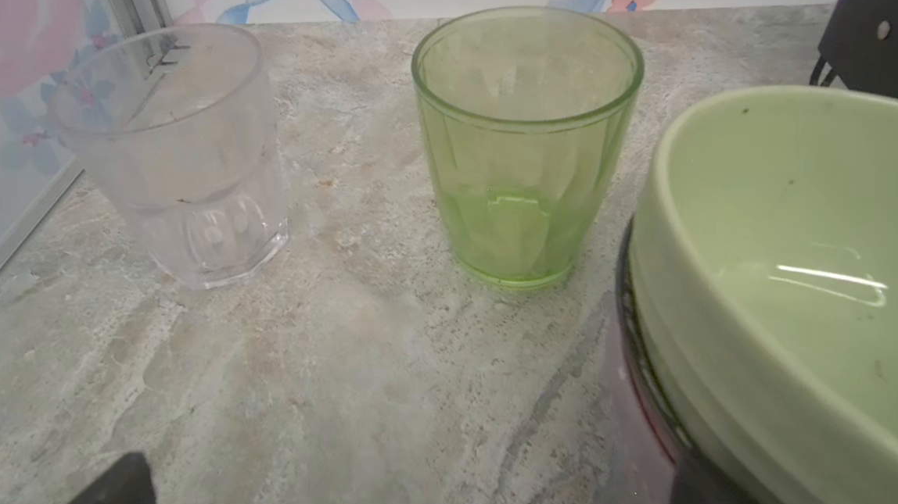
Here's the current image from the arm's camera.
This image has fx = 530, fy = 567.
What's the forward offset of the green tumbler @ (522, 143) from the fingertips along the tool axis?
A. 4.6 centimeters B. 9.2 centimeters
B
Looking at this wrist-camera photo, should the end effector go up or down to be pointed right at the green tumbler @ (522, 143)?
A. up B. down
A
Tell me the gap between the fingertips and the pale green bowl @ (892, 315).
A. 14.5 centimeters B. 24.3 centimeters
A
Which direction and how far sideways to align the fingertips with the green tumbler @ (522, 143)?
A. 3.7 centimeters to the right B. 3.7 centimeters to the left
A
